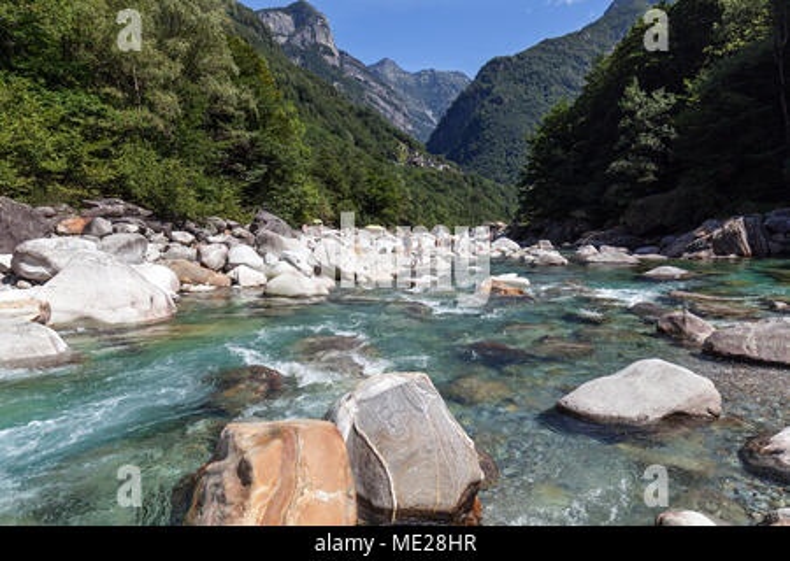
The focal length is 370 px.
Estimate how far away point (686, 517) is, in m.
2.137
